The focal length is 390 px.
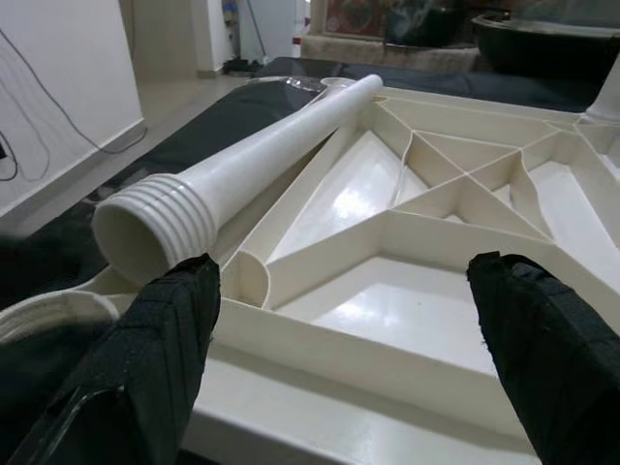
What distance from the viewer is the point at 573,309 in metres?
0.071

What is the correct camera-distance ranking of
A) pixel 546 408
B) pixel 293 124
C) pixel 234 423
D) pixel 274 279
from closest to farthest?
1. pixel 546 408
2. pixel 234 423
3. pixel 274 279
4. pixel 293 124

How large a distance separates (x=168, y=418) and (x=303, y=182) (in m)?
0.228

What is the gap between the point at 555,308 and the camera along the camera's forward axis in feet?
0.235

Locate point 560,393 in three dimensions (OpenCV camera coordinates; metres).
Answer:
(0.043, 0.028, 0.068)

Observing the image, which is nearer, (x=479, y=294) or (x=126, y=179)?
(x=479, y=294)

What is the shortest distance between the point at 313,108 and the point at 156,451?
0.981ft

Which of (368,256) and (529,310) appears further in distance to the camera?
(368,256)

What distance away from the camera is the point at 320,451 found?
0.136 meters

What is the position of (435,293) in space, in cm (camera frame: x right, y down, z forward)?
(7.0, 3.7, 22.5)

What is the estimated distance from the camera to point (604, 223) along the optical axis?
0.974 ft

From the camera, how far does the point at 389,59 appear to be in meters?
1.078

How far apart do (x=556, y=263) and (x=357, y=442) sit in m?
0.158

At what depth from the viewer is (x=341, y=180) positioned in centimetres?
33.4

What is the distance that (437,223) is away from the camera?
0.785ft

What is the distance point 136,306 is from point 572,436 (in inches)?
3.15

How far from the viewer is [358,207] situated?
29.9 cm

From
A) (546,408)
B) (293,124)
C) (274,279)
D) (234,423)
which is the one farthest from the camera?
(293,124)

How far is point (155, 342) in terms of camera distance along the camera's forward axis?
0.066m

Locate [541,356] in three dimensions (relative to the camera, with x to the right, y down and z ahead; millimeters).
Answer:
(42, 24, 73)

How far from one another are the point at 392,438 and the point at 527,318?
97 millimetres

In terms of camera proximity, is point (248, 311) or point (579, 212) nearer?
point (248, 311)

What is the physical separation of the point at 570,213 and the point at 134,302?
33.4 cm
